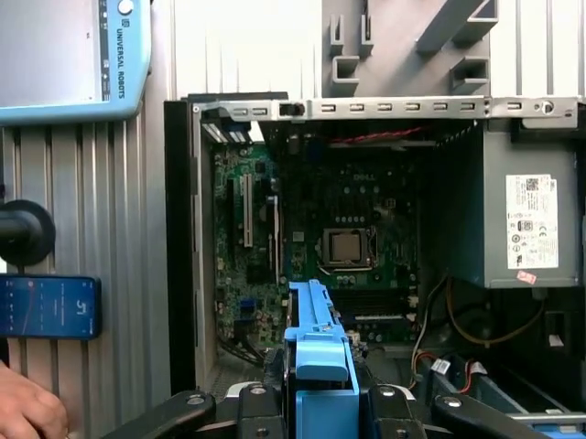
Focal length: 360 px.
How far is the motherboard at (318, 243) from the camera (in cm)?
43.3
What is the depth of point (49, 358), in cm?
45.5
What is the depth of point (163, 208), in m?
0.451
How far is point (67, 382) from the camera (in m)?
0.456
